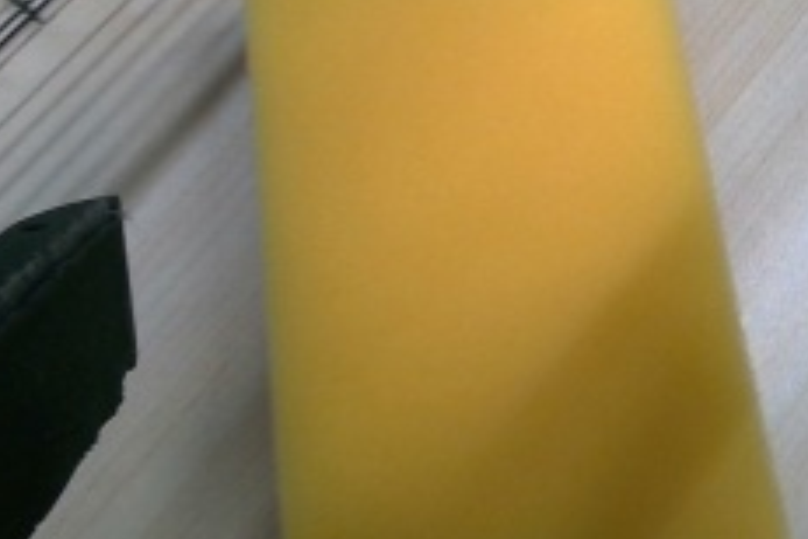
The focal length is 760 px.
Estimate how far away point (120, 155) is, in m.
0.142
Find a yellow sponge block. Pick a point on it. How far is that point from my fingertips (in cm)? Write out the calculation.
Where the fingertips would meet: at (481, 226), depth ≈ 11.4 cm
Yellow sponge block: at (522, 446), depth ≈ 10.4 cm
Ahead = object depth − fingertip depth = 10.4 − 11.4 = -1.0 cm
Right of the fingertips ≈ 0.5 cm
Down from the fingertips ≈ 3.0 cm
Distance = √(ahead² + right² + down²) = √((-1.0)² + 0.5² + 3.0²) = 3.2 cm
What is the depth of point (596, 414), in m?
0.105
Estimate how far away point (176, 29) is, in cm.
14.8
